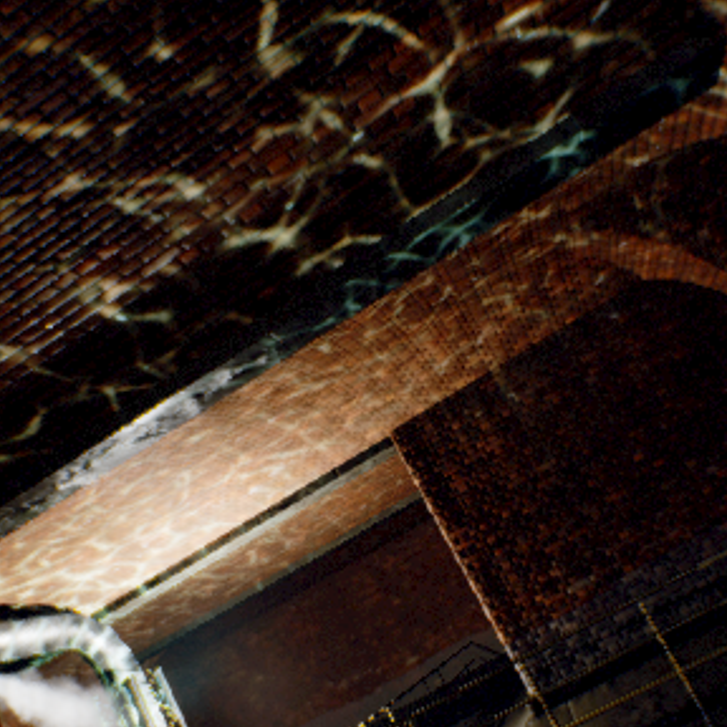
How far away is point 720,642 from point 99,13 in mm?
8363

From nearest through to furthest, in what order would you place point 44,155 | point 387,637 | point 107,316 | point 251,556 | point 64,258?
point 44,155 < point 64,258 < point 107,316 < point 251,556 < point 387,637

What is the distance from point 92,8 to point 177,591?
1252cm

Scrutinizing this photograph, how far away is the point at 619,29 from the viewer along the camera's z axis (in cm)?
518

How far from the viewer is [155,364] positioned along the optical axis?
5.86m

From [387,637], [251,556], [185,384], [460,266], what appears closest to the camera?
[185,384]

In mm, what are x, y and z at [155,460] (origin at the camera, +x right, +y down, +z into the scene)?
(-2111, 1031, 8220)

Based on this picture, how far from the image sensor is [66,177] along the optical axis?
4318 millimetres

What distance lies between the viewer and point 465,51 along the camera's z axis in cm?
484

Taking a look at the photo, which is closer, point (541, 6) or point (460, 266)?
point (541, 6)

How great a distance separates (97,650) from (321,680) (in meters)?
10.4

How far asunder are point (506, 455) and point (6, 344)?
6478 mm

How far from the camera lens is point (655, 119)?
19.4 ft

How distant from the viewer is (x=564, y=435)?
9.90m

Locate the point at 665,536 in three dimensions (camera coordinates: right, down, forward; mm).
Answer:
(3594, 2086, 9312)

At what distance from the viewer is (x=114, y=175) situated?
4456mm

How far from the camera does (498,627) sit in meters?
9.61

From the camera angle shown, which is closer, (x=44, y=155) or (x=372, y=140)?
(x=44, y=155)

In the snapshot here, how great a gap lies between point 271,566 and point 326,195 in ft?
37.9

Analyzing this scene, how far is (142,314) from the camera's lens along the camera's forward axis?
17.8 feet

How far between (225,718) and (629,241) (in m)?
17.1

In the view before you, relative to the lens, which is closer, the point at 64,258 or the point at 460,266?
the point at 64,258

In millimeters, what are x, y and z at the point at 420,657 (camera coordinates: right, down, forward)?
(1433, 7423, 19405)
